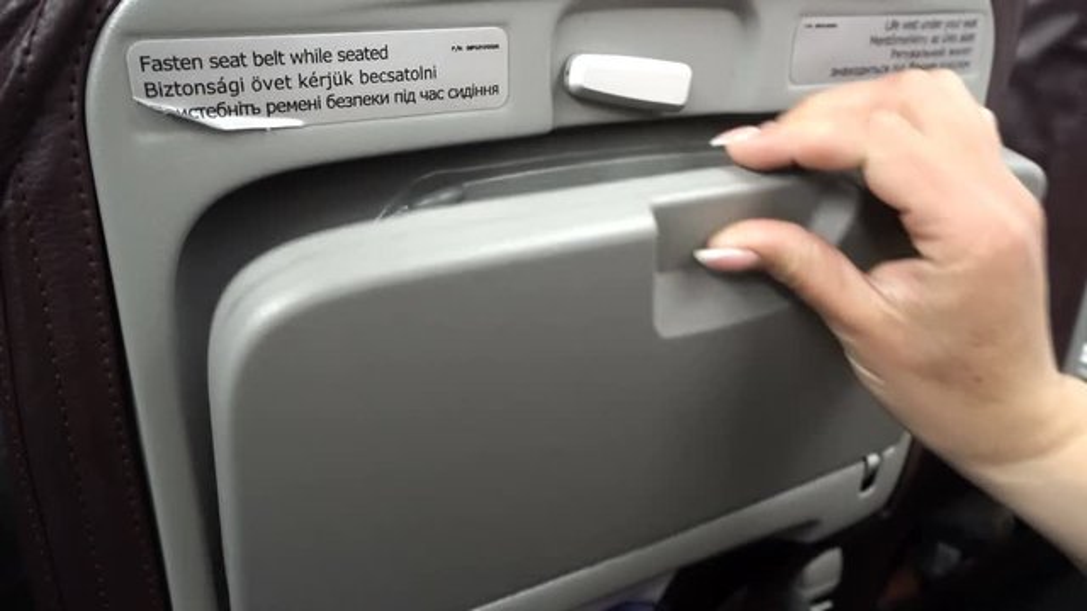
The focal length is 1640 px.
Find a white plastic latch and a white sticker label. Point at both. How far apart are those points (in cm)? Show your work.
White plastic latch: at (629, 80), depth: about 65.8 cm
White sticker label: at (321, 75), depth: about 59.1 cm
Offset in the image plane: about 11.4 cm
Depth offset = 65.8 - 59.1 = 6.7 cm
Total distance = sqrt(offset in the image plane^2 + depth offset^2) = sqrt(11.4^2 + 6.7^2) = 13.2 cm
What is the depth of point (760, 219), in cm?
66.1
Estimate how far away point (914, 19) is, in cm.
74.7
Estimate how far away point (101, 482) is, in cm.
61.9
